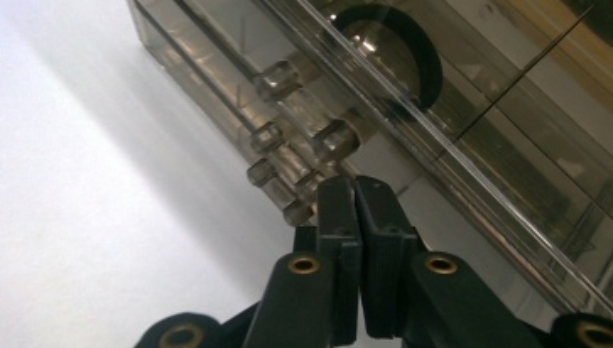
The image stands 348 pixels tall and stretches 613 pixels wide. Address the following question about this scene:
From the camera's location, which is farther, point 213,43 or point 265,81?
point 213,43

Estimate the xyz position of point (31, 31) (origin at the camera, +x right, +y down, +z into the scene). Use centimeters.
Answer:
(-14.5, -7.5, 19.9)

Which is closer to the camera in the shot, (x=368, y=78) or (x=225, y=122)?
(x=368, y=78)

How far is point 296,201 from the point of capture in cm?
15.9

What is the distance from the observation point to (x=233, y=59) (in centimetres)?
12.0

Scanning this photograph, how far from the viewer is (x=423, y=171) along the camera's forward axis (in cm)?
9.0

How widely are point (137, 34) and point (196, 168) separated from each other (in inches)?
3.11

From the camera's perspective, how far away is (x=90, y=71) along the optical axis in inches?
7.71

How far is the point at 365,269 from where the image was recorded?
7.7 centimetres

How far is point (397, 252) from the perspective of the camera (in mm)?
74

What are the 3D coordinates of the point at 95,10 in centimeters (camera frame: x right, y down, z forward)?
(-11.8, -9.1, 21.0)

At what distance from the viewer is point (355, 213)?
0.09 m

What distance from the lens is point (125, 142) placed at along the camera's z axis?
0.606 ft

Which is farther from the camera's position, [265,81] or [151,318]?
[151,318]

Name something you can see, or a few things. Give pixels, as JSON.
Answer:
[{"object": "clear drawer handles", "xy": [289, 161]}, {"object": "box", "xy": [502, 124]}]

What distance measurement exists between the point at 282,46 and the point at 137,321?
0.13 meters

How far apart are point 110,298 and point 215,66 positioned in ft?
0.35
